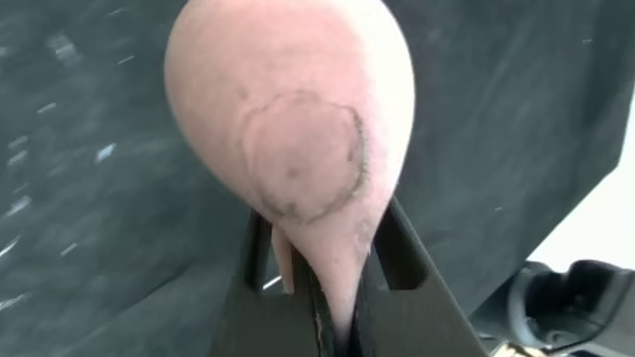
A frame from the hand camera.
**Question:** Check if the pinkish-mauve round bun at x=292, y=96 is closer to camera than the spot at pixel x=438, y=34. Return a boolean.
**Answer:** True

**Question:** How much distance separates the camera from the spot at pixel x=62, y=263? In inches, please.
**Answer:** The spot at pixel x=62, y=263 sits about 6.7 in away.

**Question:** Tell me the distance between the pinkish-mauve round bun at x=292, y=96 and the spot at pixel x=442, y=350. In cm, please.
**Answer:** About 4.6 cm, straight-line.

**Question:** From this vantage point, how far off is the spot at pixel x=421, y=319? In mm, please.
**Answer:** 79 mm, roughly.

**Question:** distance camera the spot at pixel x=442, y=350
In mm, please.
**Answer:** 75 mm from the camera.

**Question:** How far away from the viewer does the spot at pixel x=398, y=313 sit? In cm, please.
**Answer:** The depth is 8.0 cm.

